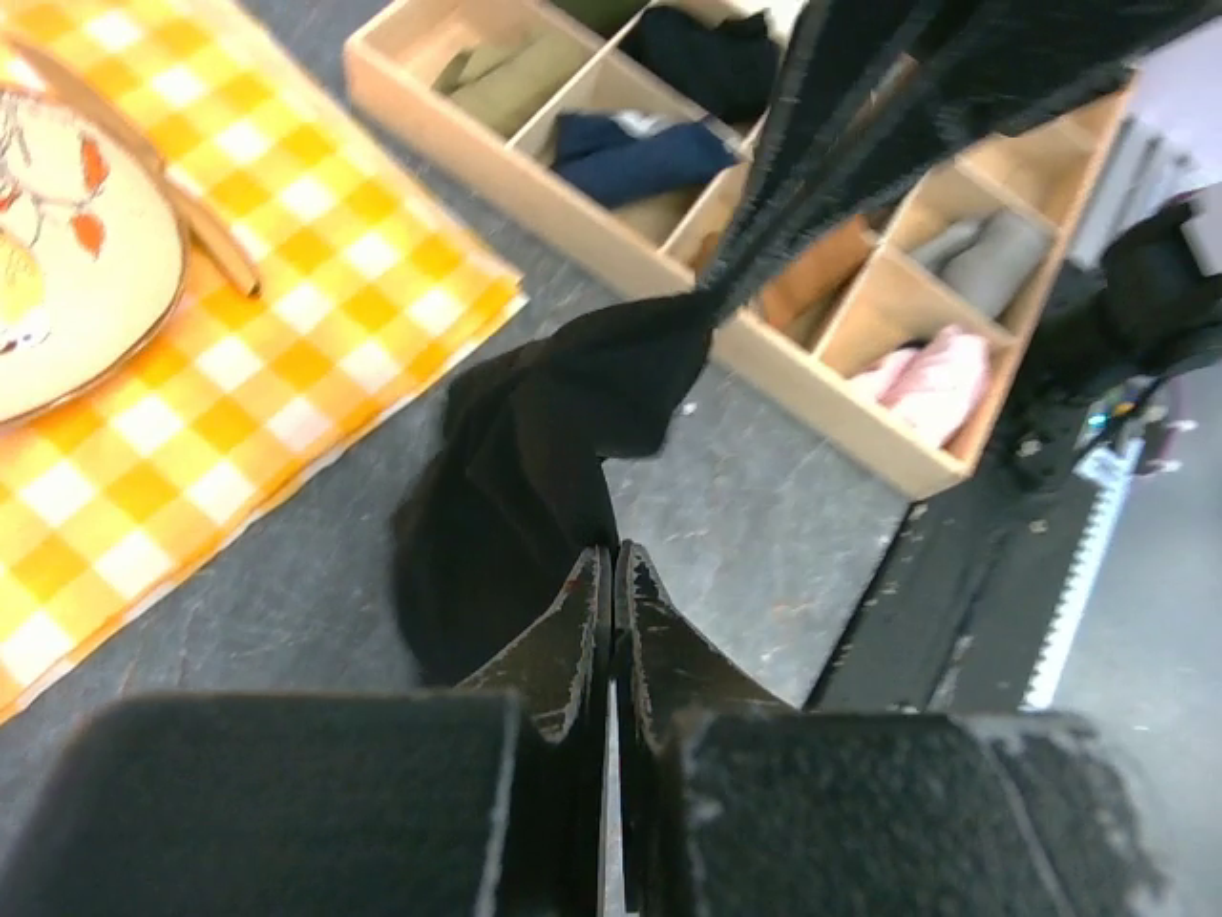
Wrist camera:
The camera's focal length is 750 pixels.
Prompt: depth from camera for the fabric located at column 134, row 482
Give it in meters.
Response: 0.362 meters

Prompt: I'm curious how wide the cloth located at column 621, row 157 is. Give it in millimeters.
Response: 51 millimeters

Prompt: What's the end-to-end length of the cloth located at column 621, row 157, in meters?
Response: 0.111 meters

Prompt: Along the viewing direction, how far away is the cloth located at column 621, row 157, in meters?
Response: 0.459 meters

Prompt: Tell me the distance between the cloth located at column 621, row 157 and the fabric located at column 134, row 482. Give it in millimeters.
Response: 324 millimeters

